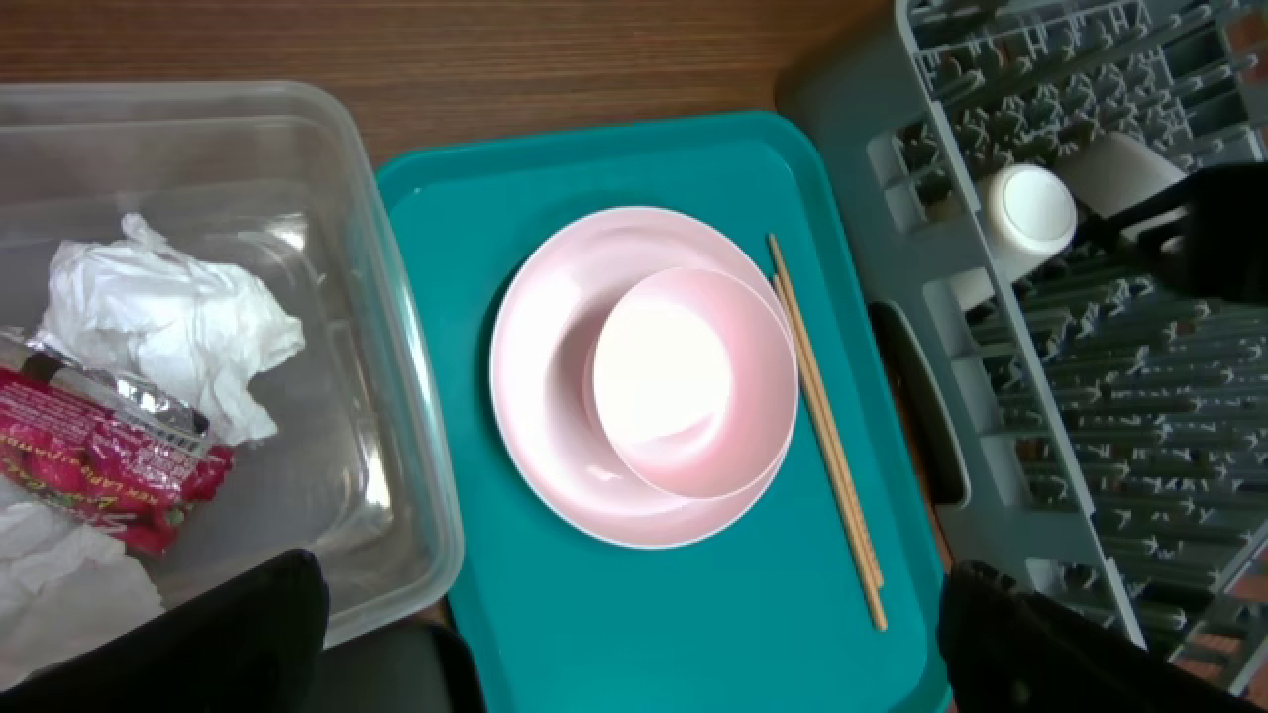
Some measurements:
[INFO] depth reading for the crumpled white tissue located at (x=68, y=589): 23.8 cm
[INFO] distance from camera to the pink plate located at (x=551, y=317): 34.5 cm
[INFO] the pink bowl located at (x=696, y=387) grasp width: 11.4 cm
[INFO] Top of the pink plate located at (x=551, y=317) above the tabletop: 2.1 cm
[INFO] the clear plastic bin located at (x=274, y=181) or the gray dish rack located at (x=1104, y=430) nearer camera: the clear plastic bin
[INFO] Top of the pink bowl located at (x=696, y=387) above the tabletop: 3.9 cm
